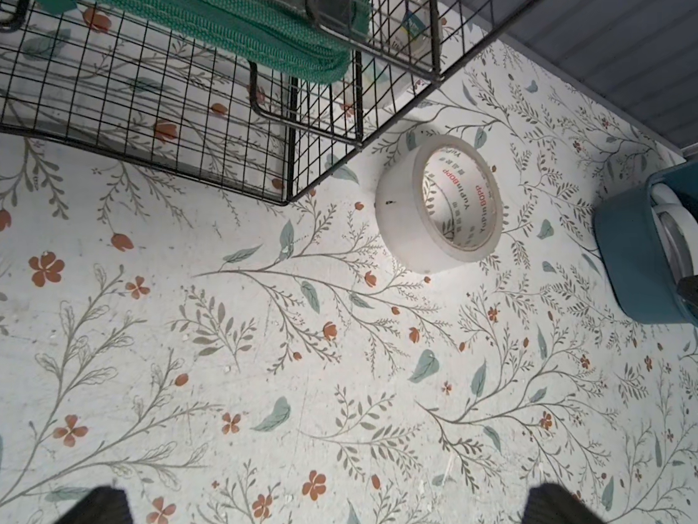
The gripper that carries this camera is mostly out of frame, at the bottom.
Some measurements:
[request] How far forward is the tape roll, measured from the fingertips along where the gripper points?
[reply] Still 11.9 inches.
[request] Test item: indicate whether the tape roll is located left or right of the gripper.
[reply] Pretty sure it's right.
